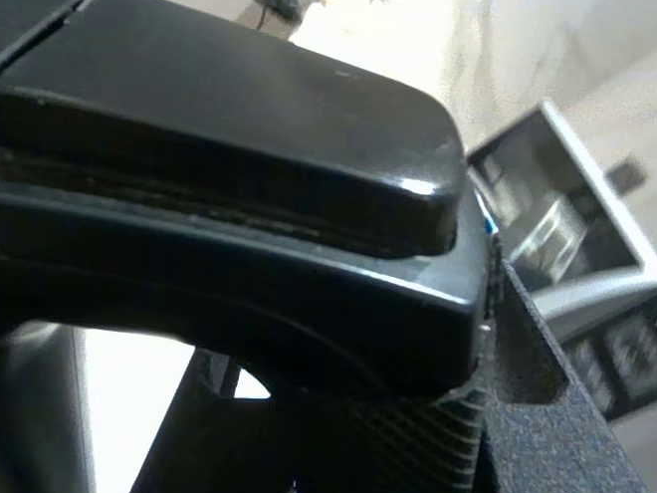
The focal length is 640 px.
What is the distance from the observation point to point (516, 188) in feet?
2.311

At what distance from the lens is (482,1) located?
1.239 metres

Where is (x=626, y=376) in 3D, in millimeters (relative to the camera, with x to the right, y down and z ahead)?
(211, 92, 460)

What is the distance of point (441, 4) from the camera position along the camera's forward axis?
1.248 m

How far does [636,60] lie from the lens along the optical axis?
128.6 centimetres

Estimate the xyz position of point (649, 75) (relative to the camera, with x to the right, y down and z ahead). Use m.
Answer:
(0.616, -0.329, 1.227)

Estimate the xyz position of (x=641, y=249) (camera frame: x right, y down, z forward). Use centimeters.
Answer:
(25.1, 0.2, 51.9)

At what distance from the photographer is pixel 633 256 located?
52.1 cm

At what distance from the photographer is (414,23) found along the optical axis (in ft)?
4.171

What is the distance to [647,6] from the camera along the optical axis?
4.015 feet

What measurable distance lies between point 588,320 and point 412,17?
943 millimetres

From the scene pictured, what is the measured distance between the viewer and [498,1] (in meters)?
1.237

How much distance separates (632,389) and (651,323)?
0.054 meters

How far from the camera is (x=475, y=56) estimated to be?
4.267ft
